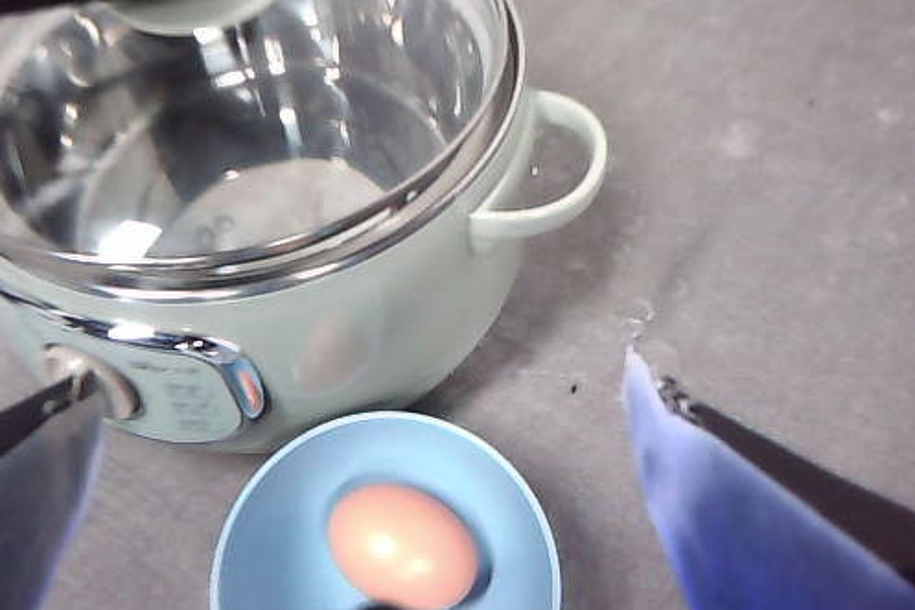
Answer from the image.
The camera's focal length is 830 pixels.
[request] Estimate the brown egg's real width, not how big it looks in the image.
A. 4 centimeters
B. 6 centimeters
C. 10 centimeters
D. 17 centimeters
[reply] B.
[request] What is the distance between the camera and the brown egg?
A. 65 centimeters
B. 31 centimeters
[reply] B.
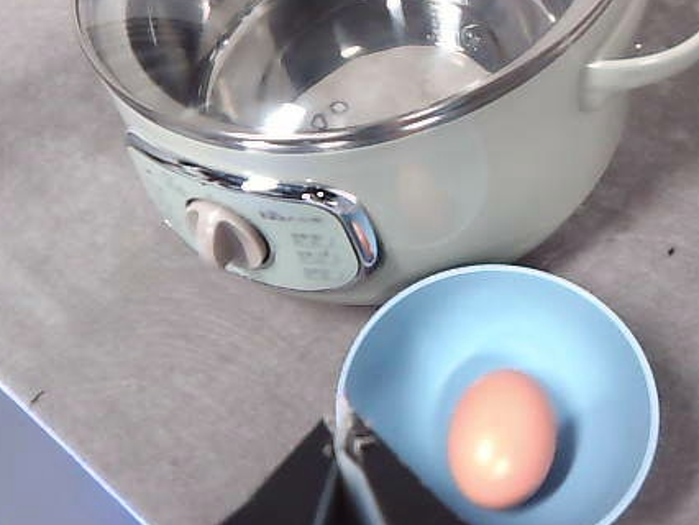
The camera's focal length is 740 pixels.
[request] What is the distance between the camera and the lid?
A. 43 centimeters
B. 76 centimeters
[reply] A.
